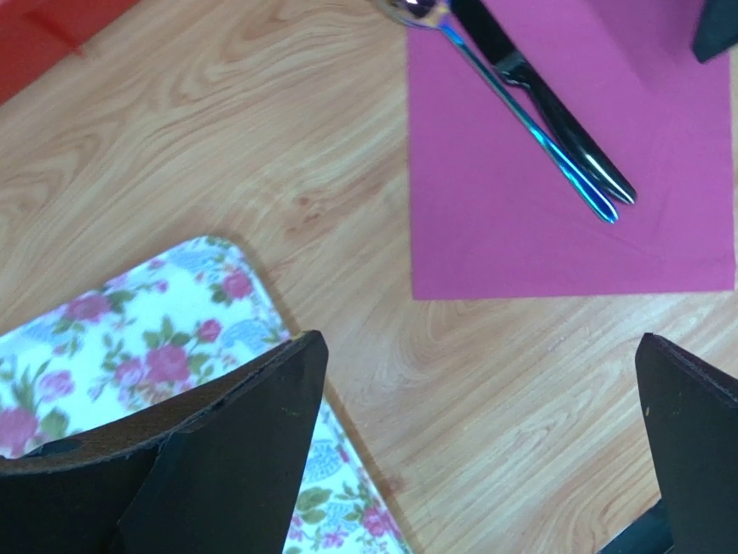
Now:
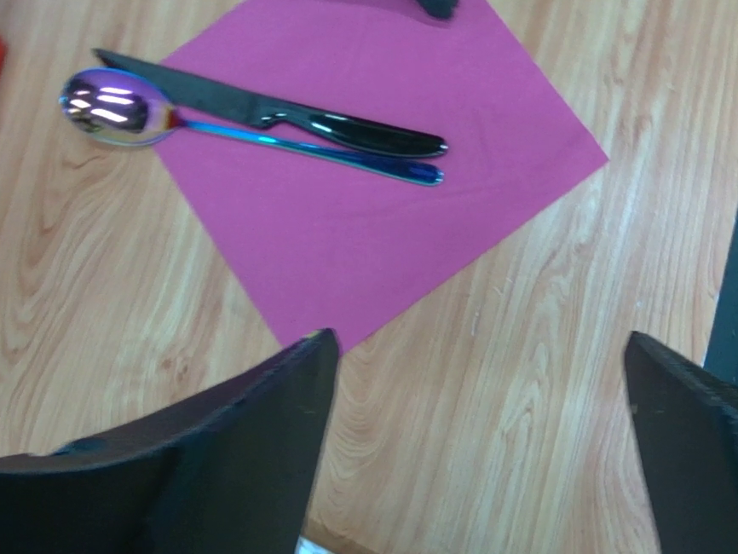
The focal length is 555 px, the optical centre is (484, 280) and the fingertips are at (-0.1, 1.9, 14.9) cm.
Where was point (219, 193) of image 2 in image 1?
[437, 104]
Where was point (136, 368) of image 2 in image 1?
[276, 186]
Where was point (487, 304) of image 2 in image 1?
[573, 336]
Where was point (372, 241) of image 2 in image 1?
[531, 230]
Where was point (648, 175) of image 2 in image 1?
out of view
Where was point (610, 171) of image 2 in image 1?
[721, 307]
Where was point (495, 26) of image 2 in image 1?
[725, 140]
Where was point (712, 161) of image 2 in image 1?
out of view
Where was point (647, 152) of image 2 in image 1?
out of view
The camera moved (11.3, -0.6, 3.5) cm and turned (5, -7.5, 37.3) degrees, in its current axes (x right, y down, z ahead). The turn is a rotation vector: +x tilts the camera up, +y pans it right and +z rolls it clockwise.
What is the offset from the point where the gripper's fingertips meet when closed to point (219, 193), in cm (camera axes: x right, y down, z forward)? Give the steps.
Match in image 1: (437, 104)
Lens distortion: small
With the camera's turn undone = (437, 104) rotated by (-5, 7.5, -37.3) degrees = (426, 194)
Disparity in x = 426 - 219 = 207 px
Pixels from centre = 426 - 484 = -58 px
Depth = (focal length * move right - pixels from centre * move ahead) / disparity = (555 * 11.3 - (-58) * 3.5) / 207 = (6271.5 - (-203)) / 207 = 6474.5 / 207 = 31.3 cm
Right of the camera = (x - centre x) * depth / focal length = (219 - 484) * 31.3 / 555 = -14.9 cm
Down from the camera = (y - centre y) * depth / focal length = (193 - 280) * 31.3 / 555 = -4.9 cm
From the fingertips = (right, down, depth) - fingertips = (-14.9, -4.9, 31.3) - (-0.1, 1.9, 14.9) = (-14.8, -6.8, 16.4) cm
Between the fingers? no
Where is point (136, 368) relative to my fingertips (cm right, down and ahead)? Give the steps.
Match in image 1: (276, 186)
Lens distortion: small
With the camera's turn undone = (276, 186) rotated by (-5, 7.5, -37.3) degrees = (352, 351)
Disparity in x = 352 - 136 = 216 px
Pixels from centre = 352 - 484 = -132 px
Depth = (focal length * move right - pixels from centre * move ahead) / disparity = (555 * 11.3 - (-132) * 3.5) / 216 = (6271.5 - (-462)) / 216 = 6733.5 / 216 = 31.2 cm
Right of the camera ~ -19.8 cm
Down from the camera ~ 5.0 cm
From the fingertips = (right, down, depth) - fingertips = (-19.8, 5.0, 31.2) - (-0.1, 1.9, 14.9) = (-19.7, 3.1, 16.3) cm
Between the fingers? no
